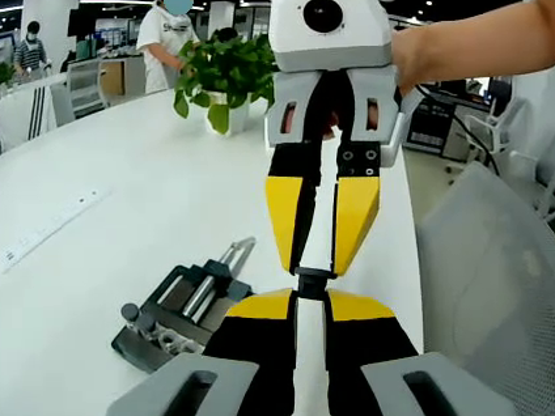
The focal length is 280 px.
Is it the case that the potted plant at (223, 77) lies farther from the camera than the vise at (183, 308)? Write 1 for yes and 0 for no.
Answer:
1
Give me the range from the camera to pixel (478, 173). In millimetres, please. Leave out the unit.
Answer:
351
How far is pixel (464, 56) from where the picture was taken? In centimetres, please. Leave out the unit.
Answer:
18.4
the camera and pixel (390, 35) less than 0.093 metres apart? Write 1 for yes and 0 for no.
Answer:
0
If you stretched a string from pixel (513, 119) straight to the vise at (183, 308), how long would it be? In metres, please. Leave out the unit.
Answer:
2.831
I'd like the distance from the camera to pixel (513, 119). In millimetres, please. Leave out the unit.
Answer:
1752
